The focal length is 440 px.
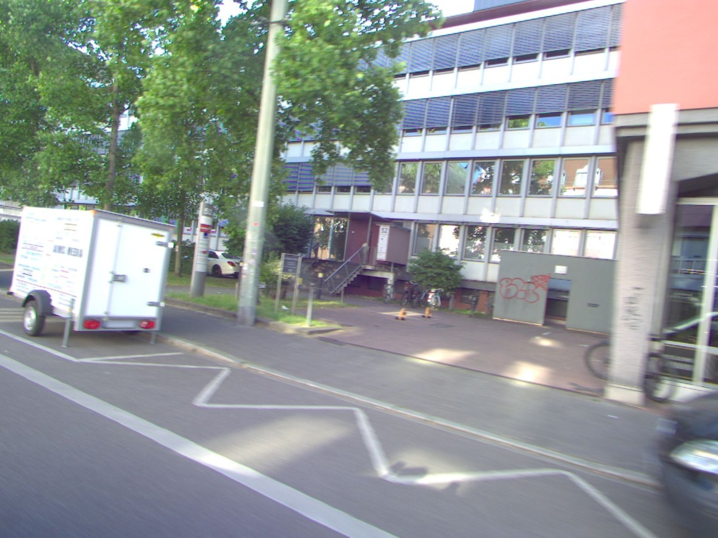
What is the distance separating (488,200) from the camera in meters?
23.2

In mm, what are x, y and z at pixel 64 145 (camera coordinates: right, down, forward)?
(-9955, -4026, 14938)

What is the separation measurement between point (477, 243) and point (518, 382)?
54.9 ft

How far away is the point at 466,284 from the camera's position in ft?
76.8

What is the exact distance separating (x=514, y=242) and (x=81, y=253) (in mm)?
25215

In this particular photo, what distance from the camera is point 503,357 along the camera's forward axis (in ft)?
31.0

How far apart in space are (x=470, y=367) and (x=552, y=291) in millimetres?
15008

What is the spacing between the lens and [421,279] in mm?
21779

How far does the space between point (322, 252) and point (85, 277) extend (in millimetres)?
23632

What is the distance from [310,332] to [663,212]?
6705 millimetres

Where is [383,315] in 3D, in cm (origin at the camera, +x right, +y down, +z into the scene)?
(84, 158, 1539)

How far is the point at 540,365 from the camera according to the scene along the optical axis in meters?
9.00

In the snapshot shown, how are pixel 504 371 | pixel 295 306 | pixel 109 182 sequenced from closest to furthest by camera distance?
1. pixel 504 371
2. pixel 295 306
3. pixel 109 182

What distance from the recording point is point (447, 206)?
79.9 ft

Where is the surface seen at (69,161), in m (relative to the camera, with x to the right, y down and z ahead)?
(-9.71, -3.47, 14.83)

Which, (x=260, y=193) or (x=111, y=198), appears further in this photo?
(x=111, y=198)

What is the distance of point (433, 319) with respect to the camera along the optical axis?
16.5m

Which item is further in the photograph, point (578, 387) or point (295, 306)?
point (295, 306)

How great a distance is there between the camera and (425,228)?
27.0 metres

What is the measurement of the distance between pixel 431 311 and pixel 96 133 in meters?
14.6

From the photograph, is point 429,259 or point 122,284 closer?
point 122,284

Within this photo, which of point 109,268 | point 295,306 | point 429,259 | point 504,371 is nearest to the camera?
point 109,268

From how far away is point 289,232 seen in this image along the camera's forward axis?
70.9 ft
